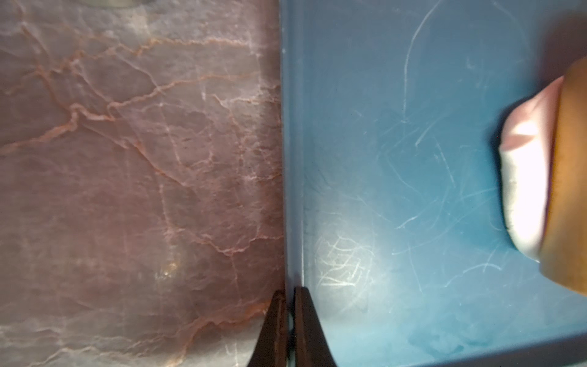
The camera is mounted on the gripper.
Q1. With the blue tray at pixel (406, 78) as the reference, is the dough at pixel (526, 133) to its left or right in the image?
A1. right

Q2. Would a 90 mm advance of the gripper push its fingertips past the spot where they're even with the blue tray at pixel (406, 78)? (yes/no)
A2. yes

